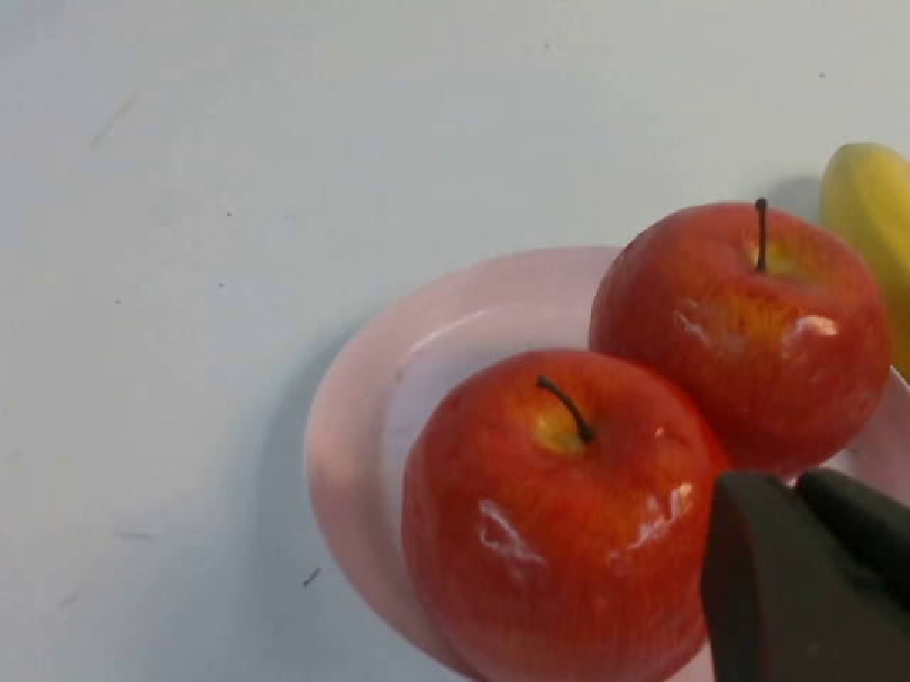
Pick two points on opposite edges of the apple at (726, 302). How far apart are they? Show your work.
Real size ≈ 7.6 cm
Edge pixels: (640, 233), (868, 417)
Size in pixels = √((868 - 640)² + (417 - 233)²) = 293 px
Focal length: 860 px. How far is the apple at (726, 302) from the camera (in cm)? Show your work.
Distance = focal length × real size / size in pixels = 860 × 7.6 / 293 = 22.3 cm
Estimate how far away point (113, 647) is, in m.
0.236
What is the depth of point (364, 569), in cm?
23.6
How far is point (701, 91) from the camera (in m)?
0.454
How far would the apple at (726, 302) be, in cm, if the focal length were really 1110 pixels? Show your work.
Distance = focal length × real size / size in pixels = 1110 × 7.6 / 293 = 28.8 cm
